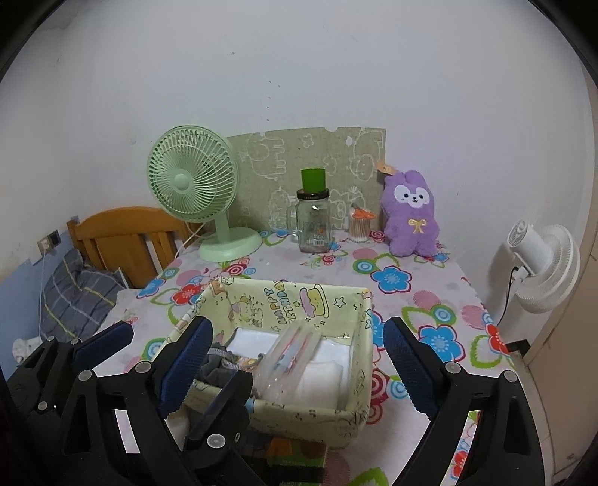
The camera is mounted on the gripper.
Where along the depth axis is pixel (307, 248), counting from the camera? About 51.9cm from the camera.
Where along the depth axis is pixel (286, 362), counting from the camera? About 21.4cm from the camera.
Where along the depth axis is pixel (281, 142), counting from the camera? About 54.7cm from the camera.
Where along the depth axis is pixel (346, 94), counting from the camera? About 45.6cm from the camera.
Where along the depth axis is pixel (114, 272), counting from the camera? About 81.1cm from the camera.
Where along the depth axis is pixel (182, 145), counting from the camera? About 36.3cm from the camera.
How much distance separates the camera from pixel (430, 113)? Estimated at 43.6cm.
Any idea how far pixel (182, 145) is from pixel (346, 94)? About 40.0cm.
